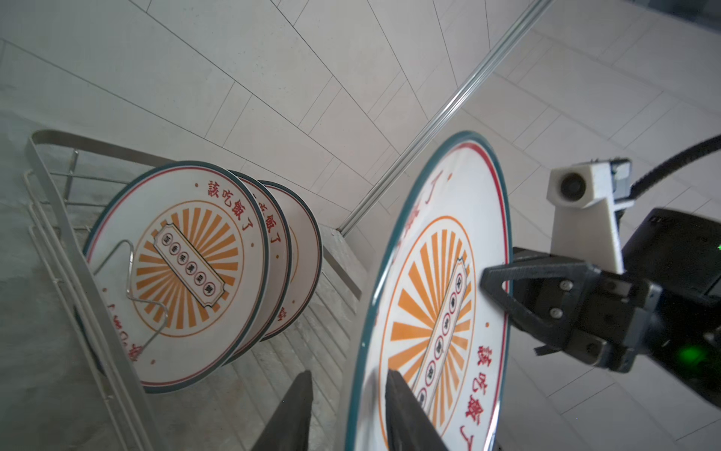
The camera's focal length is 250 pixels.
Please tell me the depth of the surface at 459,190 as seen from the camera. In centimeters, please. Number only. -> 14.2
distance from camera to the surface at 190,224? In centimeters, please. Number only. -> 23.1
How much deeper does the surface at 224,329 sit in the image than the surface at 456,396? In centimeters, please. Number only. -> 3.0
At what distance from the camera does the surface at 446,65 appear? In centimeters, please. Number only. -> 71.6
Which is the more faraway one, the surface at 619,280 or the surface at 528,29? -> surface at 528,29
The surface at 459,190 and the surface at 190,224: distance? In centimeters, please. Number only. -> 22.6
